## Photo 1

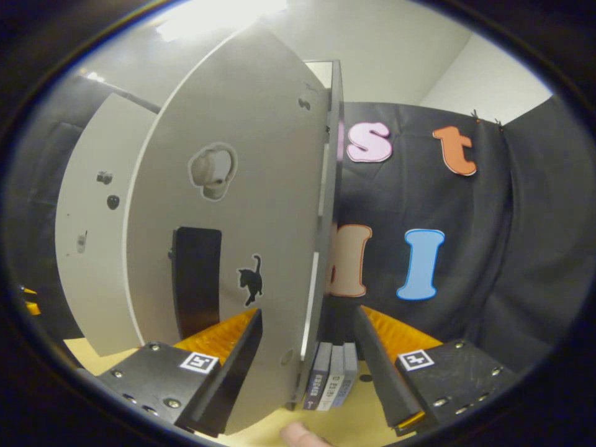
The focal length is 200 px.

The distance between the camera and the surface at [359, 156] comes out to 75 cm.
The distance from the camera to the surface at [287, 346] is 25 cm.
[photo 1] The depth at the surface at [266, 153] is 20 cm.
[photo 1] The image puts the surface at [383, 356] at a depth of 7 cm.
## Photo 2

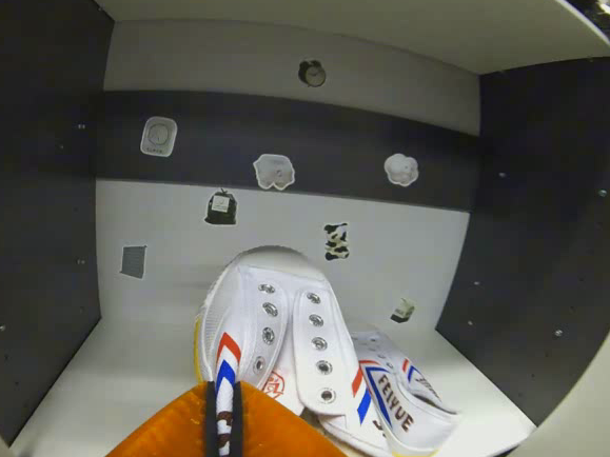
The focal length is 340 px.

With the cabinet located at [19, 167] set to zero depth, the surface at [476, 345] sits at 22 cm.
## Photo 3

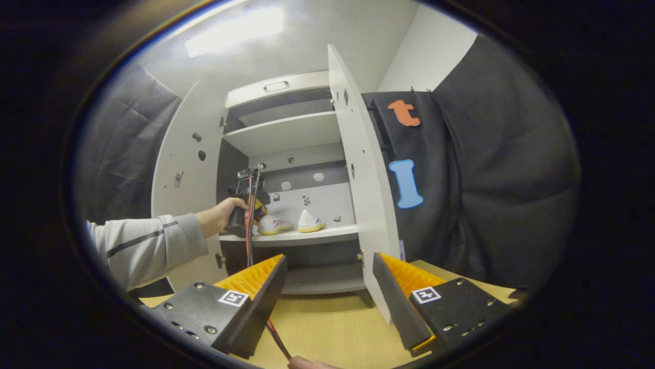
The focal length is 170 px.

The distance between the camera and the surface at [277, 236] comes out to 45 cm.
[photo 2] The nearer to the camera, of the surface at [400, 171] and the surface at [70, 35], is the surface at [70, 35].
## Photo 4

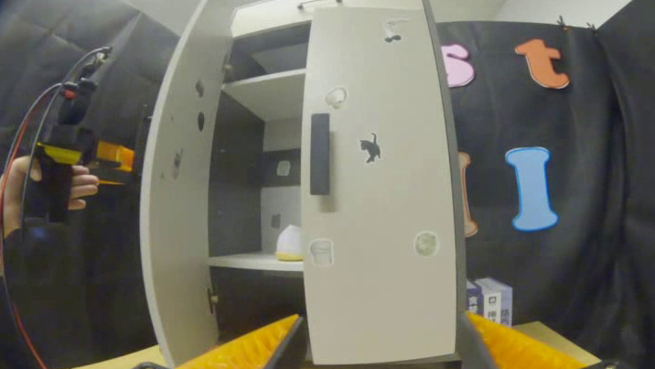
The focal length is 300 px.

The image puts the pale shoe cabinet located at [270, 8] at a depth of 72 cm.
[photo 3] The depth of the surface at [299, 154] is 84 cm.
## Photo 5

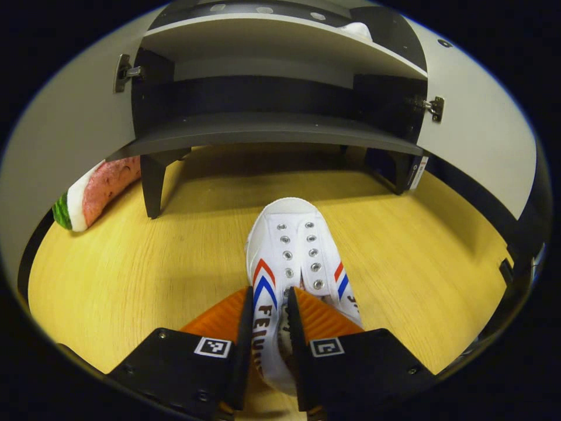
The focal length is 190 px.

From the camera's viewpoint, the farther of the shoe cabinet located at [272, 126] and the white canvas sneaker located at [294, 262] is the shoe cabinet.
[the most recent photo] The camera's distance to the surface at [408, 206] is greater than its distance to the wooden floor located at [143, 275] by 16 cm.
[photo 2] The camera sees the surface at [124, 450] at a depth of 7 cm.
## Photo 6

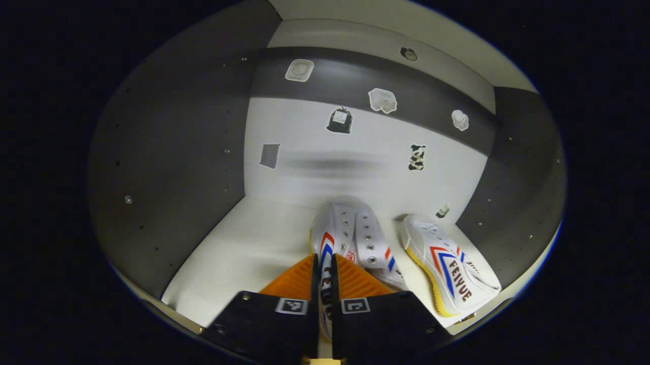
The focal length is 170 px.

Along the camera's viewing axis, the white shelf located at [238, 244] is 18 cm out.
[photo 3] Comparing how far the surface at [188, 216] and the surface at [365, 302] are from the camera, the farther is the surface at [365, 302].
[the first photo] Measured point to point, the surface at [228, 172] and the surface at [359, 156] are 71 cm apart.
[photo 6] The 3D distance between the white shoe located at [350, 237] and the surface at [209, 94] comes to 24 cm.
